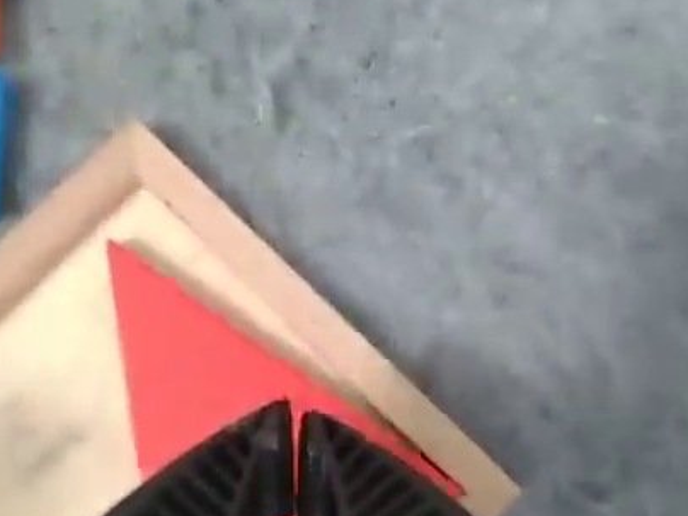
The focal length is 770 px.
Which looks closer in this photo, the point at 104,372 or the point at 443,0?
the point at 104,372

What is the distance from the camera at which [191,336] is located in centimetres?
17.0

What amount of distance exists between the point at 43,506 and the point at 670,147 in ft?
0.562

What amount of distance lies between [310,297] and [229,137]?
0.046m

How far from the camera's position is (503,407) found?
179 millimetres

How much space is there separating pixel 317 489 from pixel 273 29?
0.393ft

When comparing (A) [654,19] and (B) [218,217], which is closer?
(B) [218,217]

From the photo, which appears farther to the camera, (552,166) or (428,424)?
(552,166)

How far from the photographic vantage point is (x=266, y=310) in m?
0.175

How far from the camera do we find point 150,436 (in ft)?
0.543

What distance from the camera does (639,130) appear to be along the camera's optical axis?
0.638 ft

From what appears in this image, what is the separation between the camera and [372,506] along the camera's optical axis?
0.104 metres

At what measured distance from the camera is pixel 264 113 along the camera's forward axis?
0.617 ft

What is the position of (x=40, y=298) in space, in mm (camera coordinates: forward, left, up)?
(175, 69, -9)

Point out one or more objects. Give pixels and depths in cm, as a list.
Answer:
- red triangle (191, 365): 16.9 cm

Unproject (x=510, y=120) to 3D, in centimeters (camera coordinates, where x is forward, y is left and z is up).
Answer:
(19.2, -4.1, 3.4)

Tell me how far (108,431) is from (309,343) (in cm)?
4.9

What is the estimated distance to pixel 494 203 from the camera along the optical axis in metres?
0.188
